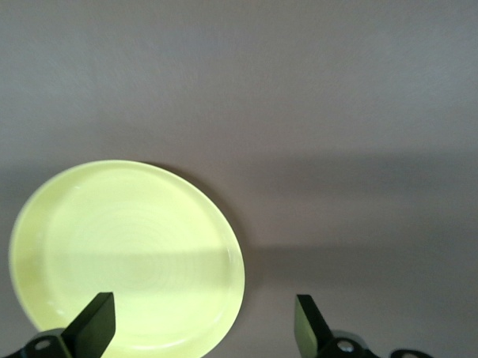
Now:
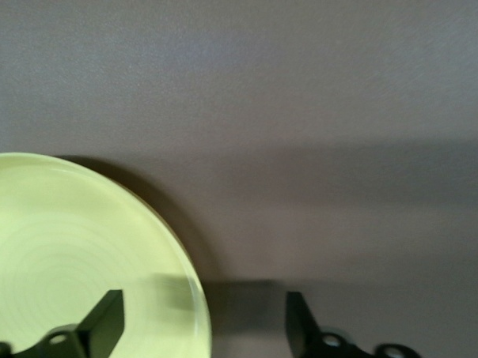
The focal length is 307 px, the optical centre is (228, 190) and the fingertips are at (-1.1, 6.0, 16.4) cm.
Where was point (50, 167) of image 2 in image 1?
[131, 169]
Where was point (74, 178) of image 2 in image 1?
[148, 176]
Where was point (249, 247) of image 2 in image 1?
[269, 224]
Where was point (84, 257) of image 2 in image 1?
[150, 234]
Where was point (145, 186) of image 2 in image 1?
[197, 182]
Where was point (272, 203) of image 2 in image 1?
[287, 194]
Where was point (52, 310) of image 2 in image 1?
[121, 274]
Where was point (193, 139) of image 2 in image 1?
[231, 150]
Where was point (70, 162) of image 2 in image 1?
[150, 165]
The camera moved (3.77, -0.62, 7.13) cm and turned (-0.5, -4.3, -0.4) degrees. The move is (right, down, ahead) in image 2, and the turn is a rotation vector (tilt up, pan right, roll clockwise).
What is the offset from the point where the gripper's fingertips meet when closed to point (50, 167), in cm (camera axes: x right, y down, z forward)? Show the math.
Same point in image 1: (131, 169)
Lens distortion: small
With the camera's turn undone = (131, 169) rotated by (0.5, 4.3, 0.4) degrees = (156, 166)
Disparity in x = 156 - 50 = 106 px
Pixels from centre = 156 - 228 = -72 px
Depth = (focal length × move right - pixels from centre × move ahead) / disparity = (307 × 3.77 - (-72) × 7.13) / 106 = (1157.39 - (-513.36)) / 106 = 1670.75 / 106 = 15.8 cm
Right of the camera = (x - centre x) × depth / focal length = (50 - 228) × 15.8 / 307 = -9.2 cm
Down from the camera = (y - centre y) × depth / focal length = (167 - 190) × 15.8 / 307 = -1.2 cm
From the fingertips = (right, down, depth) - fingertips = (-9.2, -1.2, 15.8) - (-1.1, 6.0, 16.4) = (-8.1, -7.2, -0.6) cm
Would closing now pinch that exact spot? no
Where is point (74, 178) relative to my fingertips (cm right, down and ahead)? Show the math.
Same point in image 1: (148, 176)
Lens distortion: small
With the camera's turn undone = (148, 176) rotated by (0.5, 4.3, 0.4) degrees = (172, 173)
Disparity in x = 172 - 74 = 98 px
Pixels from centre = 172 - 228 = -56 px
Depth = (focal length × move right - pixels from centre × move ahead) / disparity = (307 × 3.77 - (-56) × 7.13) / 98 = (1157.39 - (-399.28)) / 98 = 1556.67 / 98 = 15.9 cm
Right of the camera = (x - centre x) × depth / focal length = (74 - 228) × 15.9 / 307 = -8.0 cm
Down from the camera = (y - centre y) × depth / focal length = (178 - 190) × 15.9 / 307 = -0.6 cm
From the fingertips = (right, down, depth) - fingertips = (-8.0, -0.6, 15.9) - (-1.1, 6.0, 16.4) = (-6.9, -6.6, -0.5) cm
Would closing now pinch that exact spot? no
